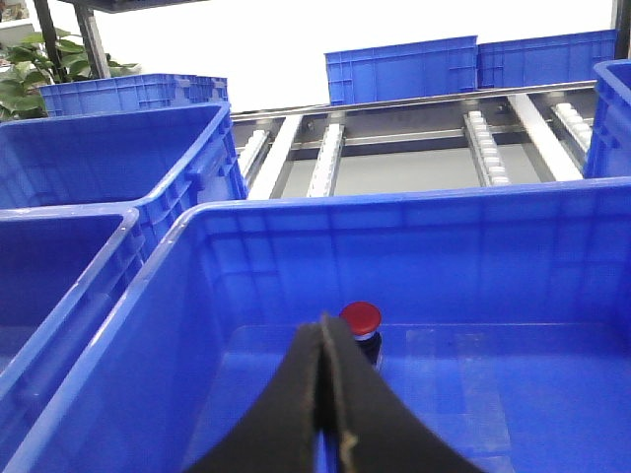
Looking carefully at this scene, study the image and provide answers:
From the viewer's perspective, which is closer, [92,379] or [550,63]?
[92,379]

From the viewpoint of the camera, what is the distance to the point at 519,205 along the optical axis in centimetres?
43.0

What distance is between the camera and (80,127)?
0.82m

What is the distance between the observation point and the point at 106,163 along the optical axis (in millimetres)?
851

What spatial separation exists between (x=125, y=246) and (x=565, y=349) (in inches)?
17.01

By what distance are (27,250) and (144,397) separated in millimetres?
270

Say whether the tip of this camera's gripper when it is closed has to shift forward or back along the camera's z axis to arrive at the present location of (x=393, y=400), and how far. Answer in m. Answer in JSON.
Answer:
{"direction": "back", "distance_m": 0.036}

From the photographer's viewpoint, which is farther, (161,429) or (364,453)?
(161,429)

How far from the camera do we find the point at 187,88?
1723mm

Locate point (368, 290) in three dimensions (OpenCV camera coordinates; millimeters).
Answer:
(58, 68, 505)

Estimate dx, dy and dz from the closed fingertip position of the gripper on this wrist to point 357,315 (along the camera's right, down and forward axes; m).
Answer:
(0.038, 0.051, 0.328)

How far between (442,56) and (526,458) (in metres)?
1.22

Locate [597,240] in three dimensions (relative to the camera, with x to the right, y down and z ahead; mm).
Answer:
(257, 14, 441)

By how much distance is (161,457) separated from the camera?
15.39 inches

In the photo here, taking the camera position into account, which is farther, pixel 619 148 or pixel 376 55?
pixel 376 55

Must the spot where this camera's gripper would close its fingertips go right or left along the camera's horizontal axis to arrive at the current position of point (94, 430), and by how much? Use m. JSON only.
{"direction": "left", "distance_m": 0.142}

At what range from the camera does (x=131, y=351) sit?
360 mm

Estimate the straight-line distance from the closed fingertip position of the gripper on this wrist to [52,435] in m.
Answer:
0.24

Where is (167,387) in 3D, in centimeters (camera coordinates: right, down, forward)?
(-12.1, 13.5, 40.7)

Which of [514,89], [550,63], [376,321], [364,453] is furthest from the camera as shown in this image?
[550,63]

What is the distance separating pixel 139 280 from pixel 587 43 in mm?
1754

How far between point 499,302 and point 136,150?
626 millimetres

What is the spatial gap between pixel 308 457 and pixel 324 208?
39.5 cm

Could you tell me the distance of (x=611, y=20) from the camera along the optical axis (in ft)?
5.64

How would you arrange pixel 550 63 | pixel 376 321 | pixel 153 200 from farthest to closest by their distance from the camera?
1. pixel 550 63
2. pixel 153 200
3. pixel 376 321

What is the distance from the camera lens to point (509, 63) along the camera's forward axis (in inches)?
66.21

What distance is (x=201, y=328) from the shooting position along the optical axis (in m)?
0.48
